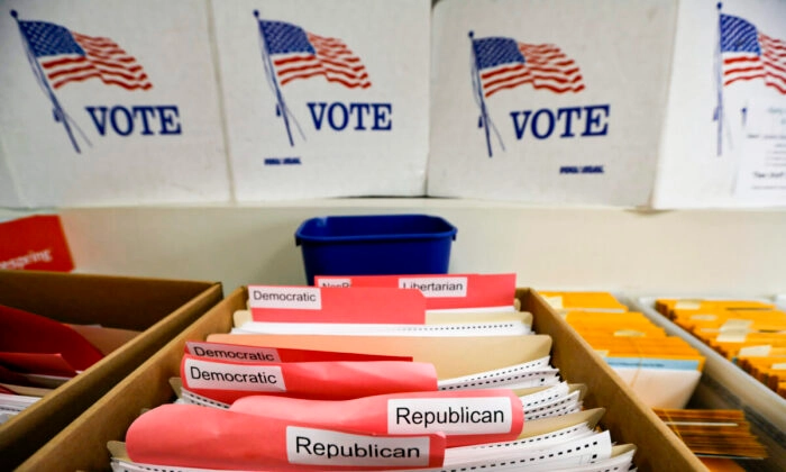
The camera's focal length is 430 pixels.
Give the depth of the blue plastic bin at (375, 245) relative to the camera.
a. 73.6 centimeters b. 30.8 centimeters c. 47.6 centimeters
c. 47.6 centimeters
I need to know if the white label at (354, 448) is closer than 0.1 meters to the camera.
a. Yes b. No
b. No
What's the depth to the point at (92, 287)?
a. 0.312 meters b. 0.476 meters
b. 0.476 meters
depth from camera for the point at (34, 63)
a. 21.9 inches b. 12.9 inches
a. 21.9 inches
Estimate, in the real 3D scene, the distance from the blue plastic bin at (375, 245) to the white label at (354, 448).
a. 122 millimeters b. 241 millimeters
b. 241 millimeters
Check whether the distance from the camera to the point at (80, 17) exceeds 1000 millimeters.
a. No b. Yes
a. No
